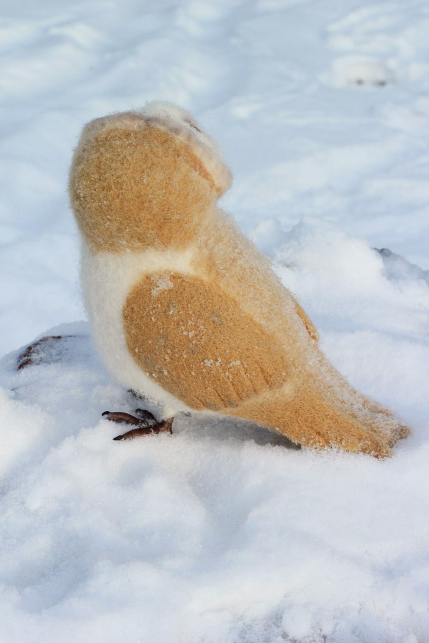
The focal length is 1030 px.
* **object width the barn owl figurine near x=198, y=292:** 7.0 centimetres
